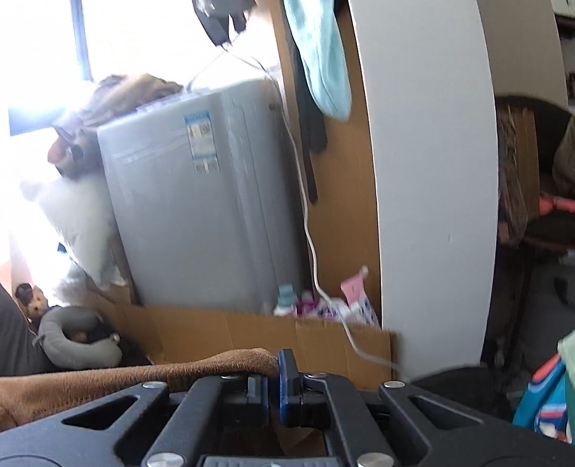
[request] Figure out the depth difference between the spot at 97,210 and the closer spot at 470,43
(in inches)
[reply] The gap is 19.5 inches.
[request] Tell me the distance from the viewpoint to the spot at 96,173. (in inches)
[reply] Roughly 39.1 inches.
[request] What's the length of the vector from the spot at 466,3 to the spot at 170,314 in inches?
[reply] approx 41.2 inches
[request] Using depth, how far is the spot at 97,210 from the spot at 470,43 in inches?
[reply] Somewhere around 40.8 inches.
[request] Not the pixel distance, the real one: how far is the spot at 473,366 from the spot at 96,173 in inches?
[reply] About 45.6 inches.
